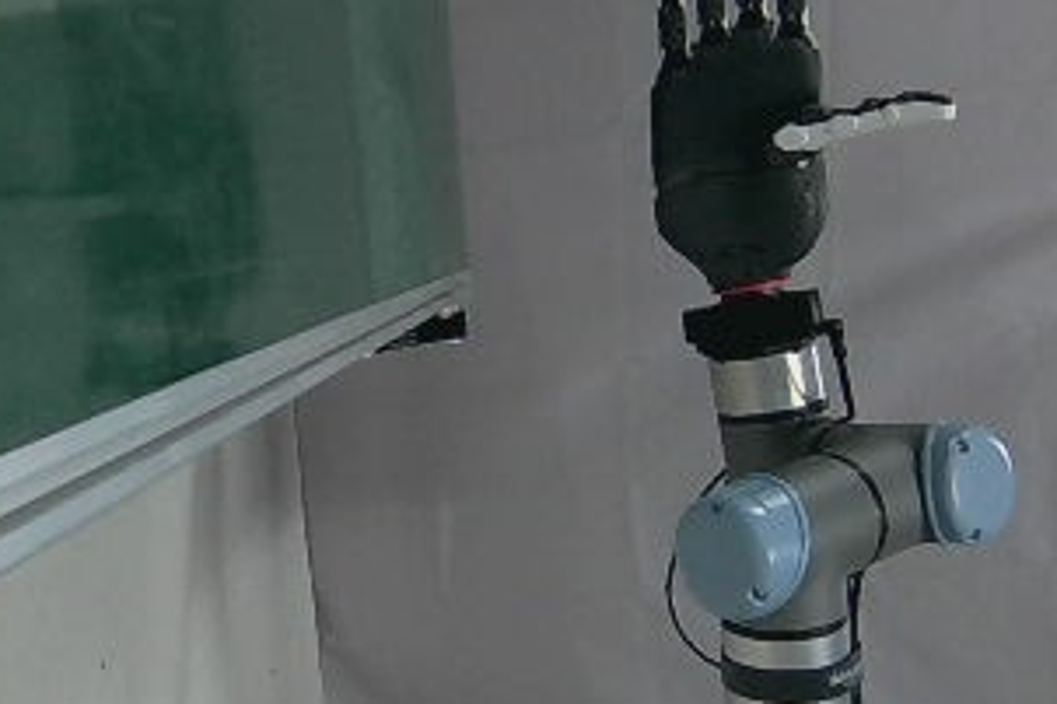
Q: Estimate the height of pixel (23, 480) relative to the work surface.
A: approx. 0.0 centimetres
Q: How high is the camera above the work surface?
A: approx. 9.5 centimetres
